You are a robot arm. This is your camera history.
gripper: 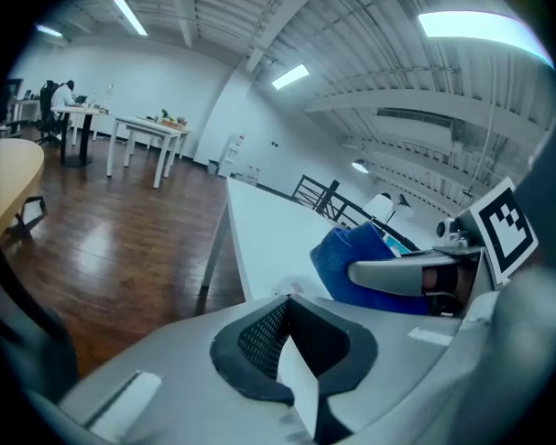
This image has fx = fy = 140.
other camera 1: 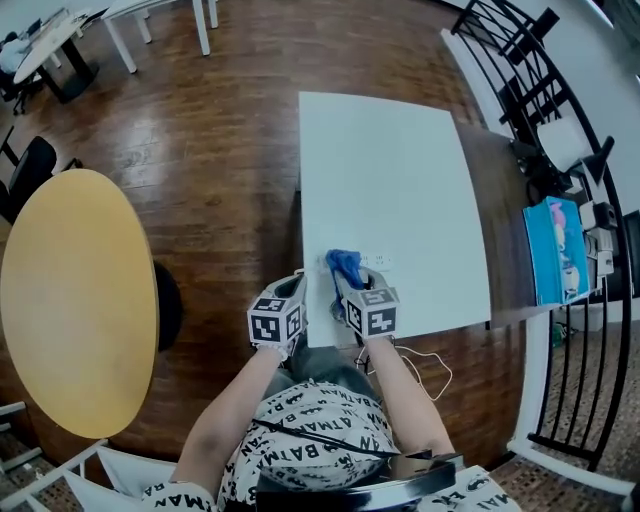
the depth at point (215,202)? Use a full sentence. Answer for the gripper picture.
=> Point (215,202) appears at a camera distance of 190cm.
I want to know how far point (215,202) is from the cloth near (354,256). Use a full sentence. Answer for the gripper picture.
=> Taking depth into account, point (215,202) and the cloth near (354,256) are 205cm apart.
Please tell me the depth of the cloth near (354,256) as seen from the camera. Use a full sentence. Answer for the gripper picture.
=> Along the camera's viewing axis, the cloth near (354,256) is 13cm out.
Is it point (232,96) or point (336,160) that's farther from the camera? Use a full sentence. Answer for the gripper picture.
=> Between point (336,160) and point (232,96), the one that lies farther from the camera is point (336,160).
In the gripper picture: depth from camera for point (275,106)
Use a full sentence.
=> The camera sees point (275,106) at a depth of 286cm.
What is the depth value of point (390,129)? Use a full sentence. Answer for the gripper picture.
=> Point (390,129) has a depth from the camera of 177cm.
